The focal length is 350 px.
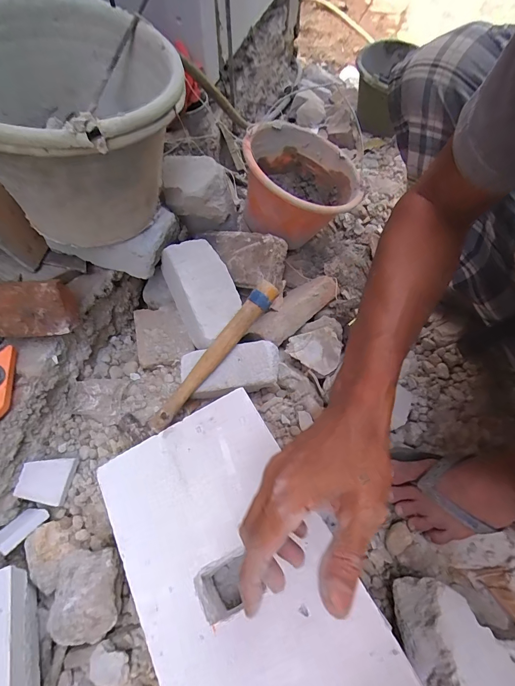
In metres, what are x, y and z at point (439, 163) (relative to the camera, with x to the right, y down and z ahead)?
(0.182, -0.180, 0.354)

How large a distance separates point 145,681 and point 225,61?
119.8cm

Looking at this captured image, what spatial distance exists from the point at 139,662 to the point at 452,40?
0.800 metres

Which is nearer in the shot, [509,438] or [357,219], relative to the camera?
[509,438]

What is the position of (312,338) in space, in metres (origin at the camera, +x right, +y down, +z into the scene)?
(0.101, -0.009, 0.646)

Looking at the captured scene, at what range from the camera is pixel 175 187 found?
0.612 meters

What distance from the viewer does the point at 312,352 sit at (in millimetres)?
641

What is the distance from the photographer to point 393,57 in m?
1.083

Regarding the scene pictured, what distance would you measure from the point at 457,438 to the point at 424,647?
29.8cm

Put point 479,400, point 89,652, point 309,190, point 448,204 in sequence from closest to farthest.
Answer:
point 448,204, point 89,652, point 479,400, point 309,190

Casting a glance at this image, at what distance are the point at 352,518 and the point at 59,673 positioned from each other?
1.584 feet

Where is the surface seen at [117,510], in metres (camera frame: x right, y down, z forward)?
(-0.156, 0.187, 0.394)

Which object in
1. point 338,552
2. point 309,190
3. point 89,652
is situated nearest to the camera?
point 338,552

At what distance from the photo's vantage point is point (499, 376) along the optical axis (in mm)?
638

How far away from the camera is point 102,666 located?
0.439 meters

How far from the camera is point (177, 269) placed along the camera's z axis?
618 millimetres

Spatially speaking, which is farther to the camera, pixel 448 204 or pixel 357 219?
pixel 357 219

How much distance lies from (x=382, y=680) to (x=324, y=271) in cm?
64.4

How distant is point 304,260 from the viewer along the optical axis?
792 millimetres

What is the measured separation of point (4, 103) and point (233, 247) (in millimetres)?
389

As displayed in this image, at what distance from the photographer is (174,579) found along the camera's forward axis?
0.356 meters

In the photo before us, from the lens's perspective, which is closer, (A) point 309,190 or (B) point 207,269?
(B) point 207,269

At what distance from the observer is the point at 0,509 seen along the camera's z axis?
1.740ft
